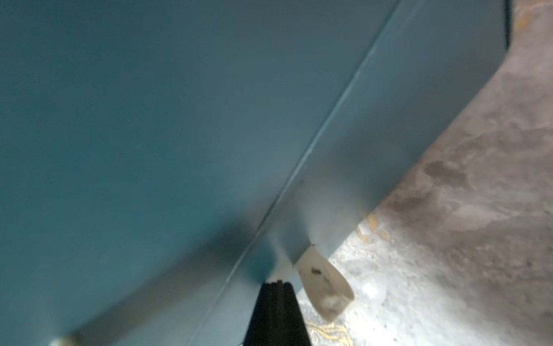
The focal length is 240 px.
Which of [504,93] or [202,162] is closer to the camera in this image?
[202,162]

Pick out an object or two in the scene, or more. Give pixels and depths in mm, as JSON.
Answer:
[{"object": "white handle", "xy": [323, 288], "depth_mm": 93}]

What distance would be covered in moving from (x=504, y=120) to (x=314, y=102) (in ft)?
0.278

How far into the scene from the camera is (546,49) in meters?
0.076

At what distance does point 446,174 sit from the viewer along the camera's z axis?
3.82 inches

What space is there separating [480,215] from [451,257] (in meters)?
0.019

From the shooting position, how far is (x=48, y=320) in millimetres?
44

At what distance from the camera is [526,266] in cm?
8.3

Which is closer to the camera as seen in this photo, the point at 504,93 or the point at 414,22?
the point at 414,22

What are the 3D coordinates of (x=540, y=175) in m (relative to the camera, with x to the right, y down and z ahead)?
(0.087, 0.001, 0.079)

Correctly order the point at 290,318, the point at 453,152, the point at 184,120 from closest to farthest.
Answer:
1. the point at 184,120
2. the point at 290,318
3. the point at 453,152

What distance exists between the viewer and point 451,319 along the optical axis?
98mm

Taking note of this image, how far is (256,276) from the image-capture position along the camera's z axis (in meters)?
0.087

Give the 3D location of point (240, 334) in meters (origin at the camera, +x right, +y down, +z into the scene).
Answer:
(-0.018, 0.077, 0.128)

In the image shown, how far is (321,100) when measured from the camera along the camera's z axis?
0.044 meters

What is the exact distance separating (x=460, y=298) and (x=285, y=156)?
9.7 centimetres

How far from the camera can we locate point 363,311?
0.125 m

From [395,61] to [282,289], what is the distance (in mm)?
74
